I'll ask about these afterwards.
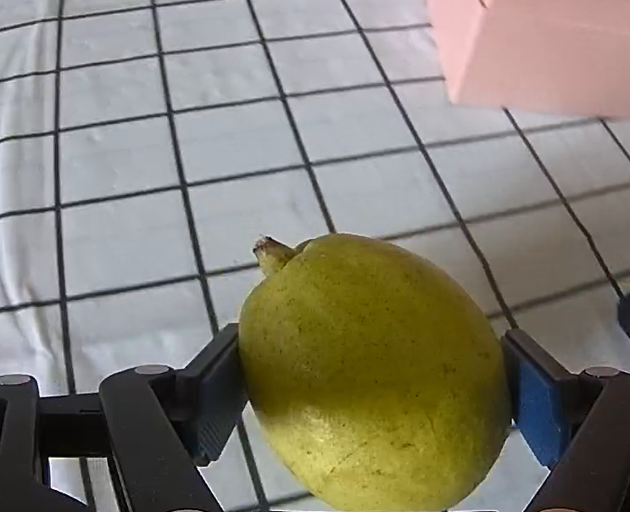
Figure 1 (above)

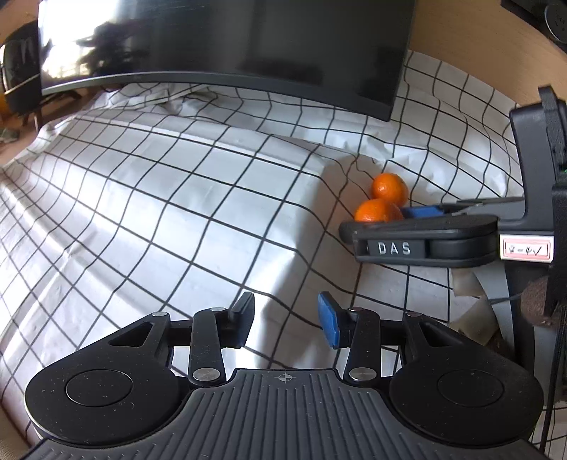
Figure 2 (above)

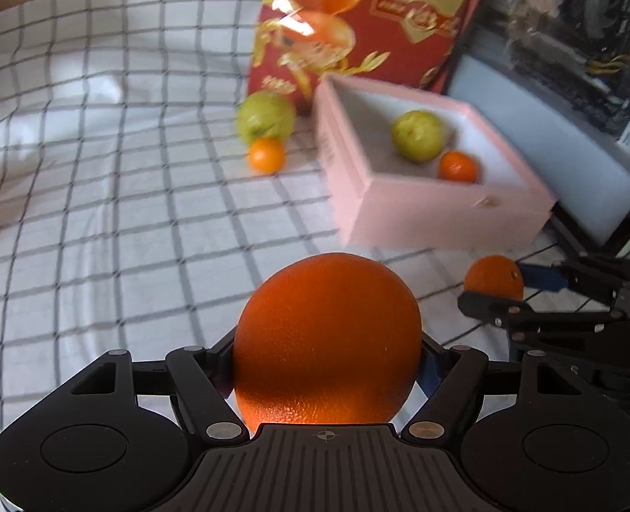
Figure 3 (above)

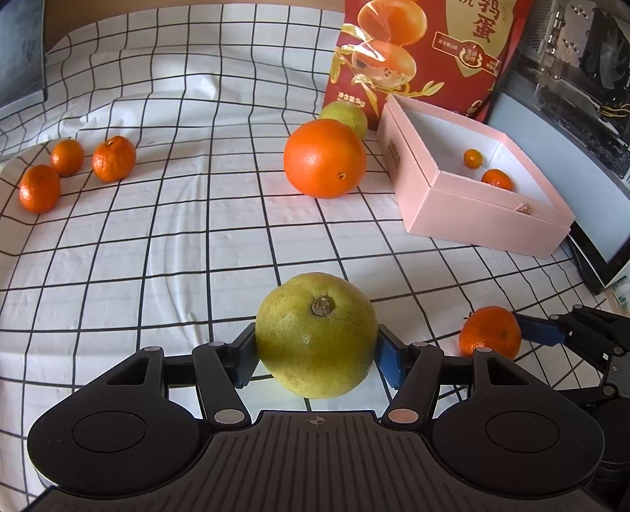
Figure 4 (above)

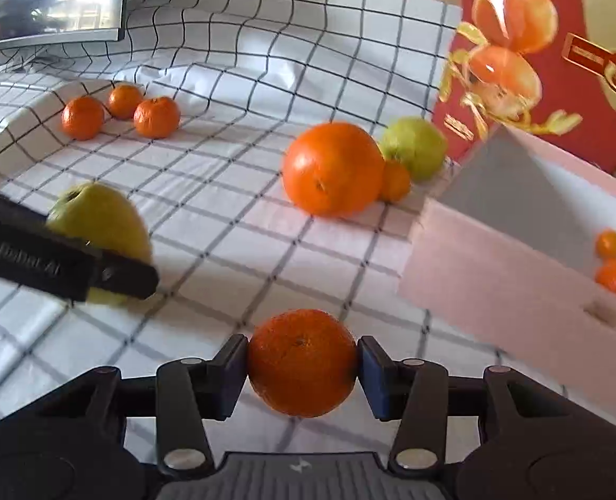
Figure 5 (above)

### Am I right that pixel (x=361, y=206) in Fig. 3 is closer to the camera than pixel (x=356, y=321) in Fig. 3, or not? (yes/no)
No

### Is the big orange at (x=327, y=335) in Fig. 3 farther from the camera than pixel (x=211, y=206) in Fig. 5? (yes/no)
No

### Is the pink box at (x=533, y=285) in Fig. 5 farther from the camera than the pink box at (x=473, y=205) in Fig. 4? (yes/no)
No

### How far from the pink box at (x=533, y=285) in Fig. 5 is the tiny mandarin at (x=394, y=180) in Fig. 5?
14.8 centimetres

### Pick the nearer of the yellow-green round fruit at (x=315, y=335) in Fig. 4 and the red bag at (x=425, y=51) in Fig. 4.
The yellow-green round fruit

